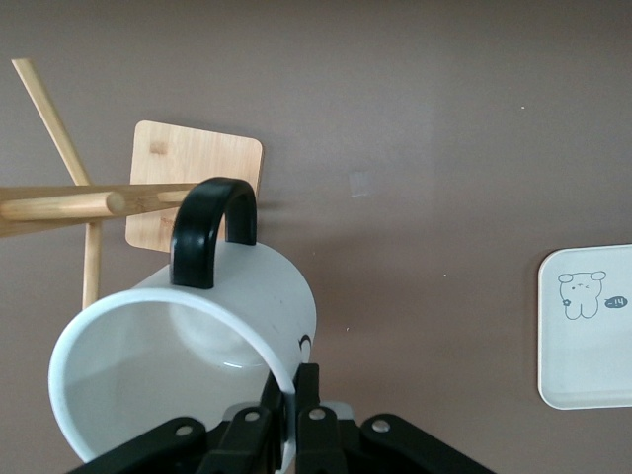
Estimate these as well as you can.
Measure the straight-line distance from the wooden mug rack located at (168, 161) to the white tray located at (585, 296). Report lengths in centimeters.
56.0 cm.
